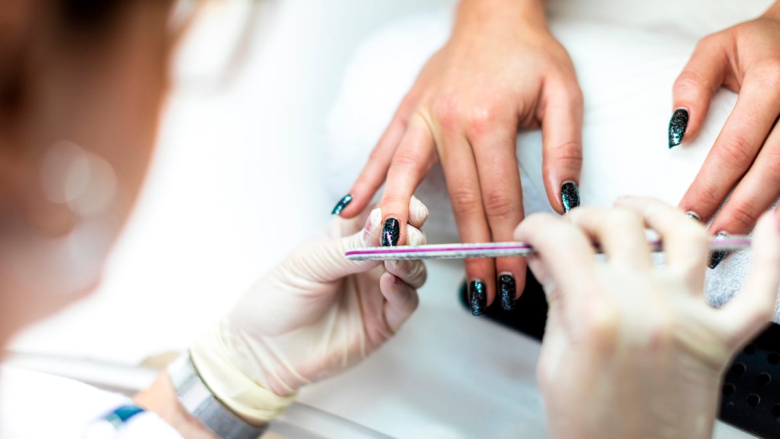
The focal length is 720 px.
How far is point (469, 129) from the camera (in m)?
0.364
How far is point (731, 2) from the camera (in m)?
0.422
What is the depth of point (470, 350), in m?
0.402
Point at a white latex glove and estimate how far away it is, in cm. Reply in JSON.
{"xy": [309, 318], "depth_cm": 38.7}
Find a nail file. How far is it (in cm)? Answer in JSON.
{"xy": [500, 248], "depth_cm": 26.6}
